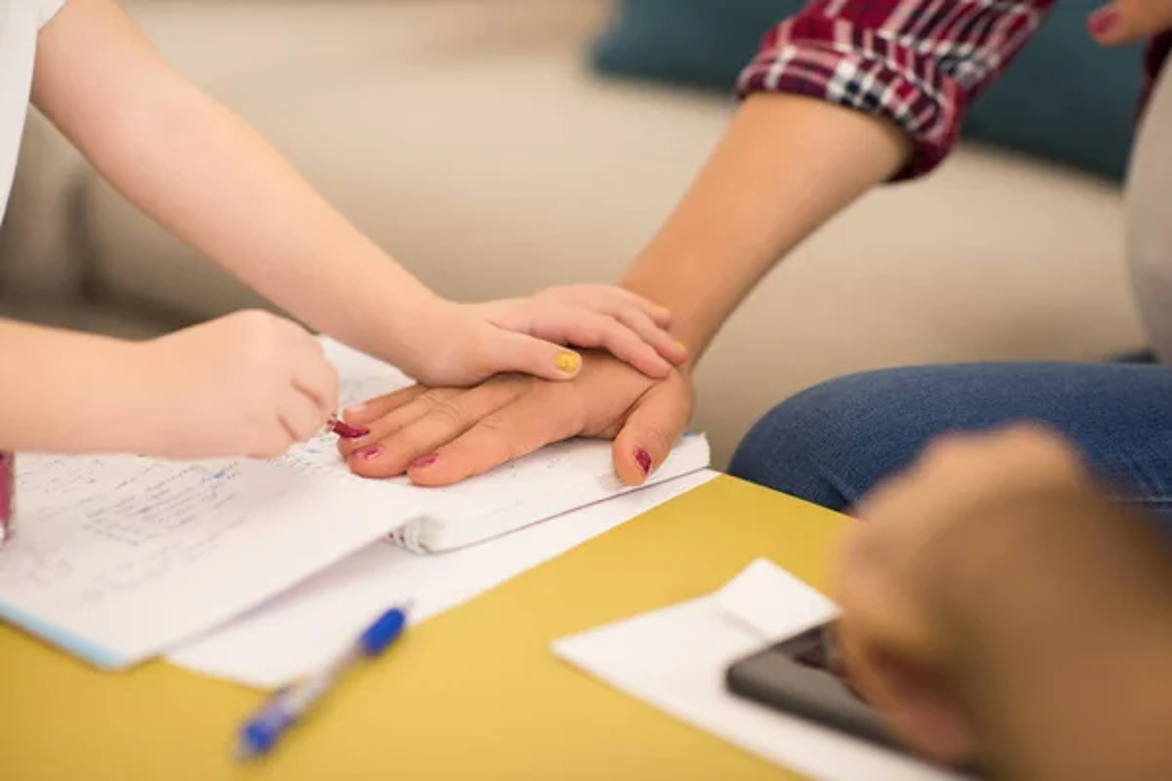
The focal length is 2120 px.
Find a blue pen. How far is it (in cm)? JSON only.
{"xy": [313, 688], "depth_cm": 88.1}
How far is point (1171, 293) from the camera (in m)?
1.317
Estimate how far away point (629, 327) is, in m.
1.213
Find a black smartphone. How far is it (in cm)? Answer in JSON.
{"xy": [817, 690], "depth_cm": 88.1}
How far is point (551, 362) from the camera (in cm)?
115.7
